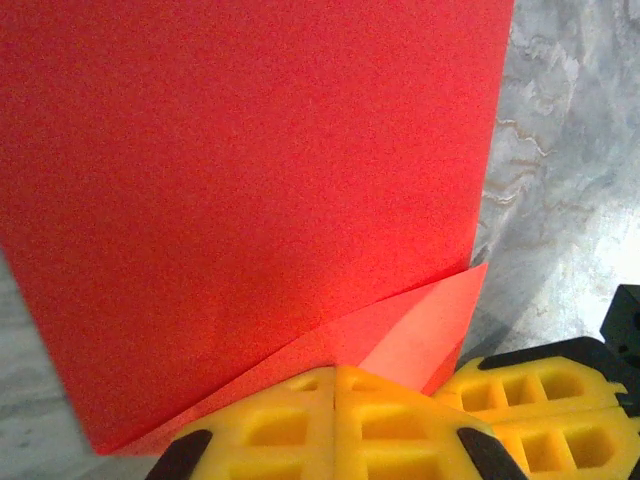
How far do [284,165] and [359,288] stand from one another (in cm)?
3.6

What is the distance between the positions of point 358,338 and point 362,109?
52mm

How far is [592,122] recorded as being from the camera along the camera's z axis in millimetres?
153

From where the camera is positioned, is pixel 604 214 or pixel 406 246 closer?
pixel 406 246

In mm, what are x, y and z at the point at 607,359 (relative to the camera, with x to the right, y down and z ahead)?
(86, 36, 118)

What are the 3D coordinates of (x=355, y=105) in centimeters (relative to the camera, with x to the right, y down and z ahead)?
(0.6, -2.5, 7.2)

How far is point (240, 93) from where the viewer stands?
0.057 metres

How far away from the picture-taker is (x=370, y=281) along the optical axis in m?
0.091

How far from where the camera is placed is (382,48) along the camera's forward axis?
72mm

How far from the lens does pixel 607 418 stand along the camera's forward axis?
102 mm

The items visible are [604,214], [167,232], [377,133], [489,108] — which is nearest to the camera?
[167,232]

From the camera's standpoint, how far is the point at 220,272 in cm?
6.5

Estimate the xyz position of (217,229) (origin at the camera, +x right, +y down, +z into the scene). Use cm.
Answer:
(-1.7, -0.2, 6.2)

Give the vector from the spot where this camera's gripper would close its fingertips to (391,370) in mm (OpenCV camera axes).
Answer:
(17, 1, 14)

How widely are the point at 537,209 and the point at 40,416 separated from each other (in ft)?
0.502

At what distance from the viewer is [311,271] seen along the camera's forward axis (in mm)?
78

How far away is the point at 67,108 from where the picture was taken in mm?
45

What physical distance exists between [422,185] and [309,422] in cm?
5.7

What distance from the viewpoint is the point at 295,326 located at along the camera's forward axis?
79 millimetres

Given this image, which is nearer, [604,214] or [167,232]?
[167,232]

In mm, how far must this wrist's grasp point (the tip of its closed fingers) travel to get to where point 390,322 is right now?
22

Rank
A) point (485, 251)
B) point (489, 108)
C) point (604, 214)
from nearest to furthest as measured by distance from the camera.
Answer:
point (489, 108) → point (485, 251) → point (604, 214)

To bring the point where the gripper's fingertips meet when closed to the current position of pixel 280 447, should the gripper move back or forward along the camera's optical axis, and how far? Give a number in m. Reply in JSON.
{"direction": "back", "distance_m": 0.034}

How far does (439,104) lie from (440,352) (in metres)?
0.075

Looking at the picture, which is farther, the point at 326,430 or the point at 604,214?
the point at 604,214

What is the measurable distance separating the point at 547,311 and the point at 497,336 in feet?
0.175

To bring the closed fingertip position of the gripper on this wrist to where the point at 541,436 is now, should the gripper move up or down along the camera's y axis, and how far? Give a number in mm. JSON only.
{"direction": "down", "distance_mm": 18}
